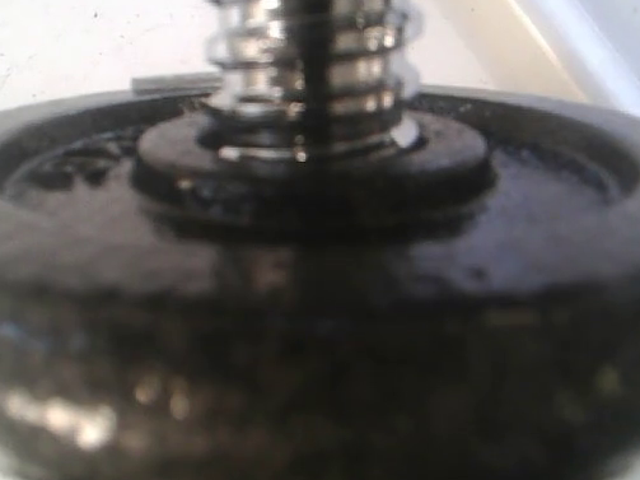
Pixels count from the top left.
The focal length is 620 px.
In this picture, how far from the camera is the surface at [557, 66]? Reply in plain English. Answer: The photo places the surface at [557, 66] at a depth of 188 mm.
Compute the depth of the surface at [437, 7] in camera coordinates. Reply in plain English. Answer: The distance from the camera to the surface at [437, 7] is 188 mm.
I'd like the distance from the camera to the surface at [499, 41]. Reply in plain English. Answer: The surface at [499, 41] sits 188 mm from the camera.
From the camera, how far is the surface at [449, 28]? Reply in plain English. Answer: Looking through the camera, the surface at [449, 28] is about 189 mm away.
If you stretched a string from the surface at [499, 41] straight to the surface at [437, 7], how long would it be? Reply in plain English. Answer: Going straight from the surface at [499, 41] to the surface at [437, 7] covers 21 mm.
How much distance separates the camera from the surface at [104, 69]? Reply in plain English. Answer: The photo places the surface at [104, 69] at a depth of 180 mm.
how far away is the surface at [473, 40] from the camera in this shot
Reply in plain English. Answer: The distance from the camera to the surface at [473, 40] is 189 mm.
